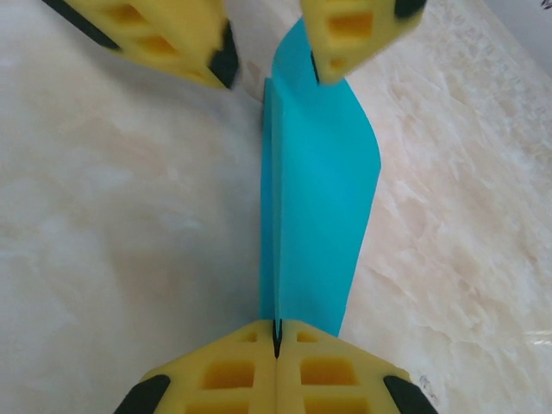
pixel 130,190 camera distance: 12.5 centimetres
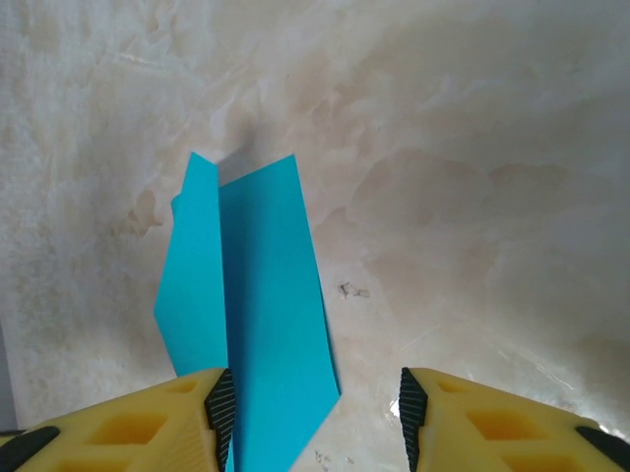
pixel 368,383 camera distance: 14.5 centimetres
